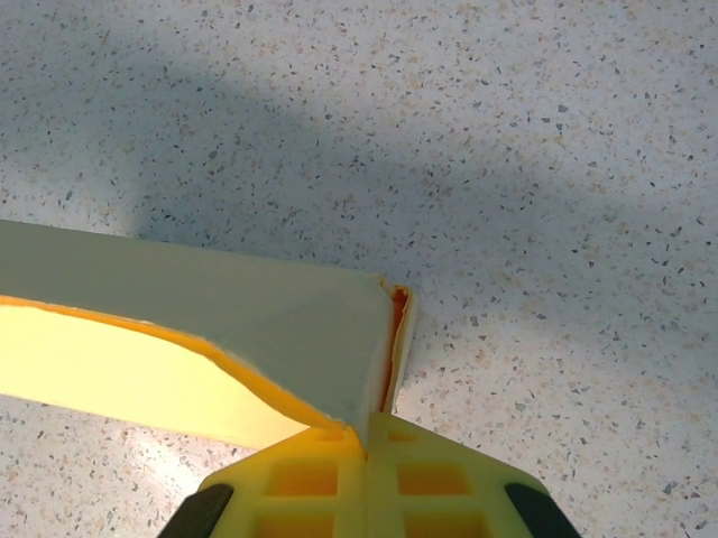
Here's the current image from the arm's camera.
please estimate depth for the surface at (215,137) Answer: It's roughly 9.0 inches from the lens.
please estimate depth for the surface at (185,99) Answer: It's roughly 9.2 inches from the lens.
please estimate depth for the surface at (484,112) Answer: It's roughly 8.1 inches from the lens.
please estimate depth for the surface at (467,218) Answer: It's roughly 7.9 inches from the lens.
please estimate depth for the surface at (356,452) Answer: It's roughly 2.9 inches from the lens.
please estimate depth for the surface at (542,370) Answer: It's roughly 7.3 inches from the lens.
The surface at (451,204): more than 10 inches from the lens or not? Write 1 for yes and 0 for no. Answer: 0
